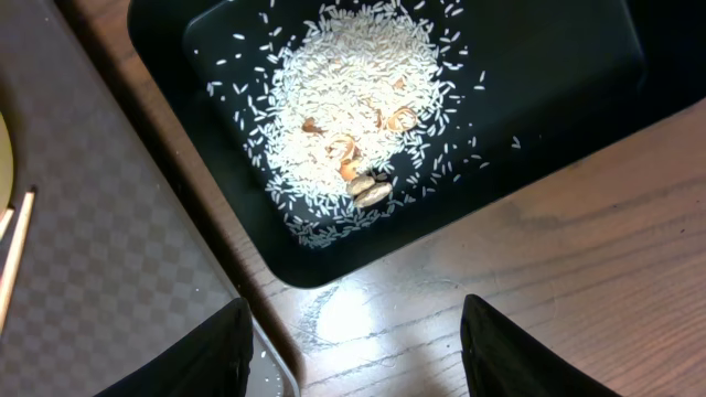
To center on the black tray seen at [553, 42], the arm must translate right.
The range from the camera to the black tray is twenty-two centimetres.
